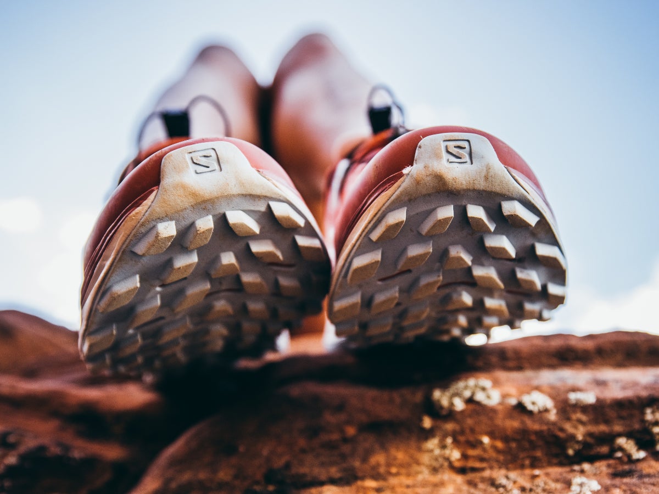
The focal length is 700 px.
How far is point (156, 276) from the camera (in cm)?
30.9
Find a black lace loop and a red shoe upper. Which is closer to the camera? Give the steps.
Black lace loop: pixel (183, 118), depth ≈ 38.9 cm
Red shoe upper: pixel (389, 169), depth ≈ 31.0 cm
Depths: 31.0 < 38.9
Closer to the camera: red shoe upper
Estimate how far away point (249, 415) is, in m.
0.405
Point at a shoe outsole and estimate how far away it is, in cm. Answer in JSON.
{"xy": [205, 269], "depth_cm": 31.8}
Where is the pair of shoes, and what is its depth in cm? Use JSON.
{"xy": [277, 259], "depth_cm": 32.2}
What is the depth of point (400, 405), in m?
0.399
